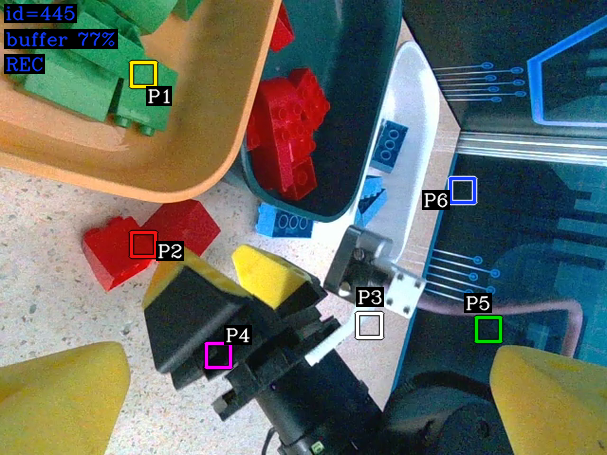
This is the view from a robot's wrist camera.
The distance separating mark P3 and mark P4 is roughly 47 cm.
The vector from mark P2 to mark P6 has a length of 76 cm.
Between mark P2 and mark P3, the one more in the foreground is mark P2.
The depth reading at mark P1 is 21 cm.
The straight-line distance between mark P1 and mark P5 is 78 cm.
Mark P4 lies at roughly 19 cm from the camera.
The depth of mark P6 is 83 cm.
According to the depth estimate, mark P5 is 76 cm from the camera.
